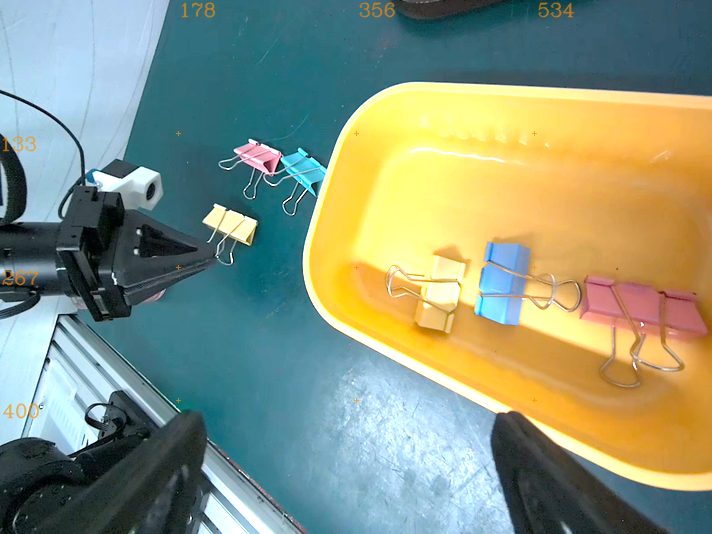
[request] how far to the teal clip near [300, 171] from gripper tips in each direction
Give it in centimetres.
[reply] 4 centimetres to the left, 2 centimetres up, 27 centimetres forward.
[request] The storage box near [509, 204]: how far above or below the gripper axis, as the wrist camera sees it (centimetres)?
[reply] 2 centimetres up.
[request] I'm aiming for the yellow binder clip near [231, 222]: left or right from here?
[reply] Left.
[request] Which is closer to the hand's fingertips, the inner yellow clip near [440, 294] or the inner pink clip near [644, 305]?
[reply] The inner yellow clip.
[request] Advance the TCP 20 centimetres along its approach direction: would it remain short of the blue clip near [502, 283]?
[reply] No.
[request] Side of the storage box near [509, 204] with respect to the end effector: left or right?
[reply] Right.
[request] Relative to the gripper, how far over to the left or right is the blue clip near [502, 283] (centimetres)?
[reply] 11 centimetres to the right.
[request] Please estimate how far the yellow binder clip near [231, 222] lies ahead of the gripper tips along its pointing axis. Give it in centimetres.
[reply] 25 centimetres.
